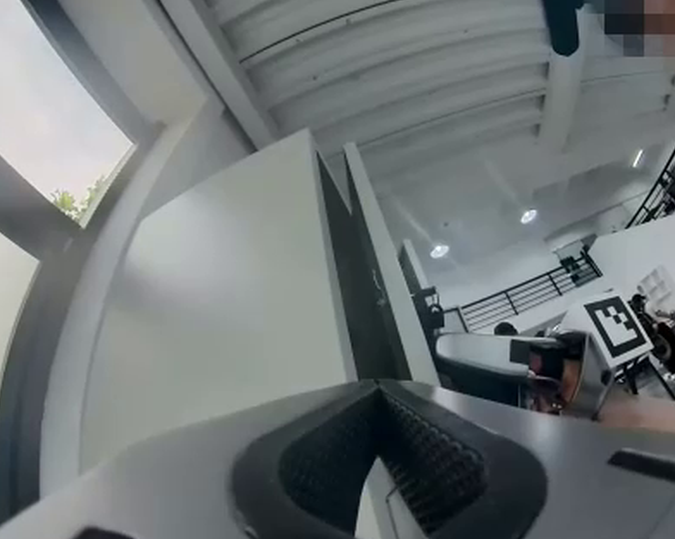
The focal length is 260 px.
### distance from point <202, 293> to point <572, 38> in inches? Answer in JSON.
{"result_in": 80.4}

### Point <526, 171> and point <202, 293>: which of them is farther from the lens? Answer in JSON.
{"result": "point <526, 171>"}

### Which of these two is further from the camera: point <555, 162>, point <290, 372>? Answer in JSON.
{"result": "point <555, 162>"}

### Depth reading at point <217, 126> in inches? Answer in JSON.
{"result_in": 40.2}

